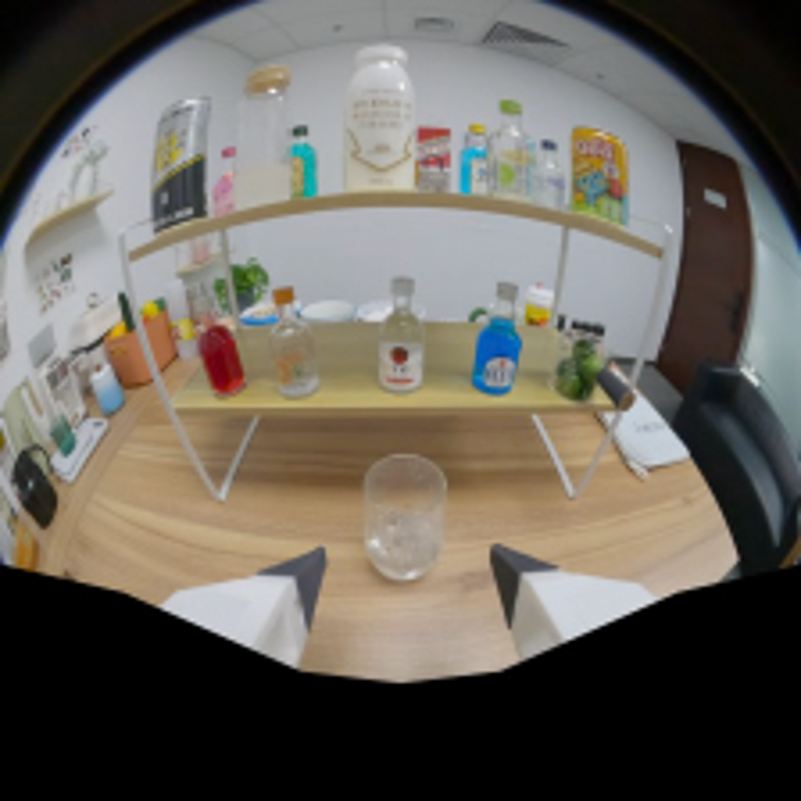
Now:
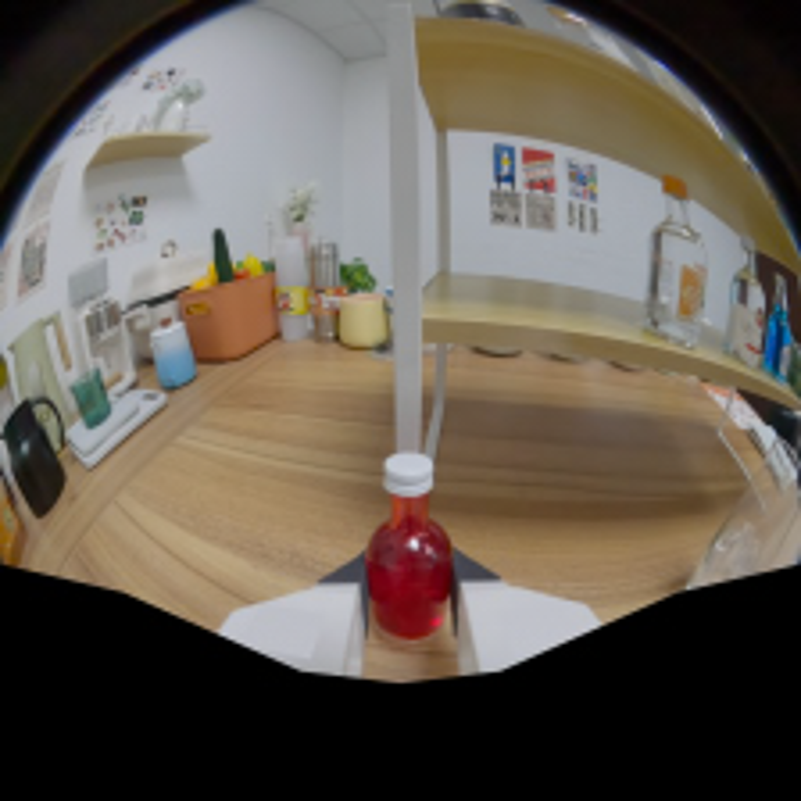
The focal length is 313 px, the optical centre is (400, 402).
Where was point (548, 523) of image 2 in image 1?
[298, 483]
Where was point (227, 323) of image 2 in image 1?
[138, 358]
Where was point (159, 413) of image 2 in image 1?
[105, 434]
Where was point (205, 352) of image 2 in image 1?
[129, 380]
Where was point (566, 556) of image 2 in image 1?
[301, 503]
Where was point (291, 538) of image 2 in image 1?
[174, 498]
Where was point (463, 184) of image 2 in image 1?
hidden
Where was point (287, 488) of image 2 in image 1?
[174, 472]
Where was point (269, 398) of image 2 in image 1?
[168, 414]
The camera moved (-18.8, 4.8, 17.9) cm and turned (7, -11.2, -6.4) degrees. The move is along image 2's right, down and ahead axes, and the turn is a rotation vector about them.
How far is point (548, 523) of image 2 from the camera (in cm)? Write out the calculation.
Match in image 1: (298, 483)
Lens distortion: too large to triangulate
Depth by eye ≈ 21.2 cm
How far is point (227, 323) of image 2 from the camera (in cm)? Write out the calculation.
Match in image 1: (138, 358)
Lens distortion: too large to triangulate
Depth by eye ≈ 49.2 cm
